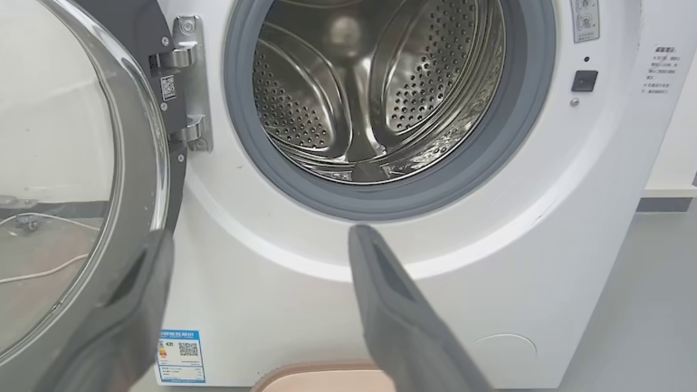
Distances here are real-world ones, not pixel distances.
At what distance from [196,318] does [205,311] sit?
0.058ft

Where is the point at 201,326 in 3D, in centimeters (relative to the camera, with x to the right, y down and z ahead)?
(-20.3, 18.1, 58.4)

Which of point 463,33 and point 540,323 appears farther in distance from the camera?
point 463,33

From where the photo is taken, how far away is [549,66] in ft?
1.615

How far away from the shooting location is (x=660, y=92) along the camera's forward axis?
0.498 m

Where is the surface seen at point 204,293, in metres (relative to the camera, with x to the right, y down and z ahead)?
(-0.190, 0.129, 0.559)

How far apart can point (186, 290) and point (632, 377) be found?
731 millimetres

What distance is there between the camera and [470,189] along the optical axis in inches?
21.63

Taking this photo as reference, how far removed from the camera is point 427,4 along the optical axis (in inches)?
31.74

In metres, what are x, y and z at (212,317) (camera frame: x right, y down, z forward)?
(-0.186, 0.166, 0.579)

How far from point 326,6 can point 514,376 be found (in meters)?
0.672

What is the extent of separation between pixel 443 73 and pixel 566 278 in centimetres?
42.2

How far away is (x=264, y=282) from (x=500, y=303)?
0.310m

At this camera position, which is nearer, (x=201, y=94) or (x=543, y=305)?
(x=201, y=94)

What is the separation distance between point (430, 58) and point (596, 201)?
1.353 ft

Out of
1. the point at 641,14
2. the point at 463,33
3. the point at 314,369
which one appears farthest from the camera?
the point at 463,33

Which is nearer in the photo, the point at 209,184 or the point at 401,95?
the point at 209,184

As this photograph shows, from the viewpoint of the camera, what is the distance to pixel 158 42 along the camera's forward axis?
376 millimetres

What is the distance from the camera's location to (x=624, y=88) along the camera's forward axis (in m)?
0.497

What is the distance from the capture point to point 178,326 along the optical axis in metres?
0.579

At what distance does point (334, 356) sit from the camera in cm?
62.7

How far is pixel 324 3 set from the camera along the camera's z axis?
0.784 meters

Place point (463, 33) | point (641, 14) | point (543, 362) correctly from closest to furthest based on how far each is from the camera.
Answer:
1. point (641, 14)
2. point (543, 362)
3. point (463, 33)
